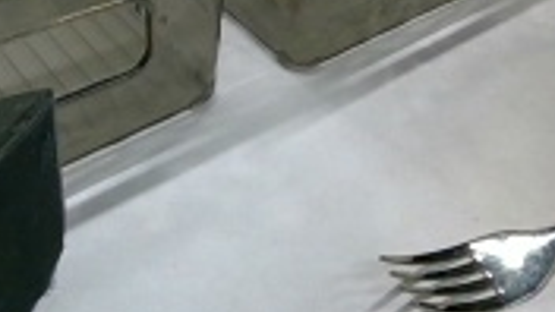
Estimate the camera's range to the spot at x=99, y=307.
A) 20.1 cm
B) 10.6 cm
A
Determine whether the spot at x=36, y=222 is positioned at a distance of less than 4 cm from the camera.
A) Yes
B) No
B
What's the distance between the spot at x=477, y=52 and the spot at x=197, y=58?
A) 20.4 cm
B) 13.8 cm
B
